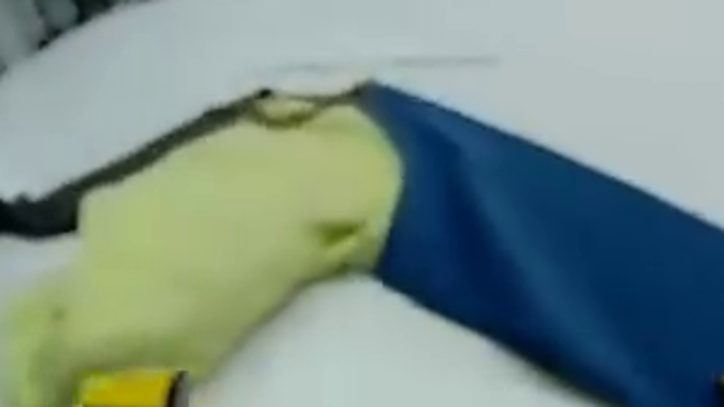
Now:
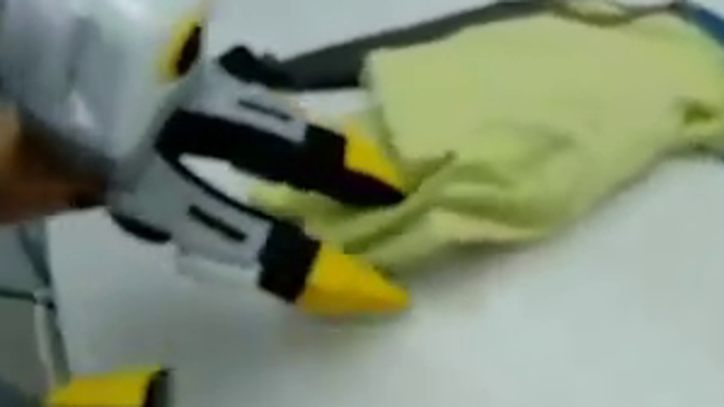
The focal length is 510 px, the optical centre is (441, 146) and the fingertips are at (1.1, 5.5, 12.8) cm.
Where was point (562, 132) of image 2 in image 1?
[198, 272]
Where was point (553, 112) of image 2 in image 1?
[202, 248]
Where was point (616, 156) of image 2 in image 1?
[241, 295]
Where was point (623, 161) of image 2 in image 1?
[250, 299]
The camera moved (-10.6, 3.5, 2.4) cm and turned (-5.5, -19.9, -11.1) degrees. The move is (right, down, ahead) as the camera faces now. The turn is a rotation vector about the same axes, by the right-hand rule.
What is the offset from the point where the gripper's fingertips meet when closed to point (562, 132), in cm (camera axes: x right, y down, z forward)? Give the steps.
In image 1: (198, 272)
Lens distortion: too large to triangulate
Depth by eye ≈ 24.9 cm
Right of the camera ≈ 6.1 cm
Down from the camera ≈ -0.7 cm
Offset = (right, down, depth) - fingertips = (6.1, -0.7, 24.9) - (1.1, 5.5, 12.8) = (5.0, -6.2, 12.1) cm
Is that point where the fingertips would close? no
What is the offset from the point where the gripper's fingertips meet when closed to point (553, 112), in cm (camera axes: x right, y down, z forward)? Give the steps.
In image 1: (202, 248)
Lens distortion: too large to triangulate
Depth by eye ≈ 28.5 cm
Right of the camera = (x - centre x) * depth / focal length = (553 - 441) * 28.5 / 510 = 6.3 cm
Down from the camera = (y - centre y) * depth / focal length = (112 - 146) * 28.5 / 510 = -1.9 cm
Offset = (right, down, depth) - fingertips = (6.3, -1.9, 28.5) - (1.1, 5.5, 12.8) = (5.2, -7.4, 15.7) cm
Is that point where the fingertips would close? no
